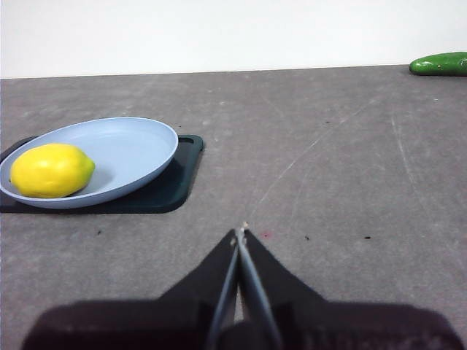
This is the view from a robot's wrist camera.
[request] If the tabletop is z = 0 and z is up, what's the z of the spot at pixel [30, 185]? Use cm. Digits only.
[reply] 4.1
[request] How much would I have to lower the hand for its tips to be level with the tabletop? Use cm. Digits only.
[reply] 12.1
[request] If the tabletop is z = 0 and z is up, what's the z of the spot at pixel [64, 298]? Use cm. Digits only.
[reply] 0.0
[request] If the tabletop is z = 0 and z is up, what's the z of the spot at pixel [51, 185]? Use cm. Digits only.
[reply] 3.8
